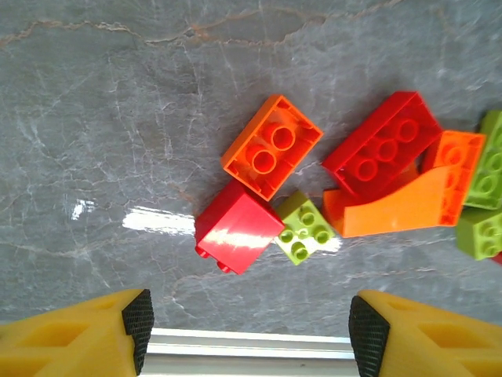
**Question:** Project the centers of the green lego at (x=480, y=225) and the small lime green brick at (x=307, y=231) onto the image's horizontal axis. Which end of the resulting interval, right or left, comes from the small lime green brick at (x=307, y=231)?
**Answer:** left

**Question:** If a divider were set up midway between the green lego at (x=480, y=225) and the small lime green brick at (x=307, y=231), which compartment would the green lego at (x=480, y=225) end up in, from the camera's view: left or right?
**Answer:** right

